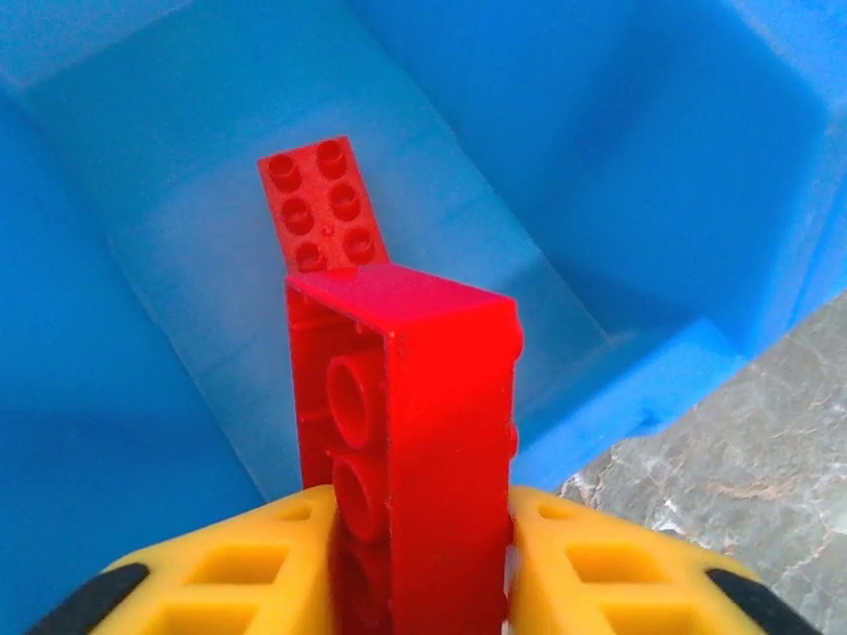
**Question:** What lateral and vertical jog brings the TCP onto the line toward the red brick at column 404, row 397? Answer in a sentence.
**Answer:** Move 2 mm to the left and 37 mm up.

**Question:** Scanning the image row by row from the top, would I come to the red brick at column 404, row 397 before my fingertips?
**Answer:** Yes.

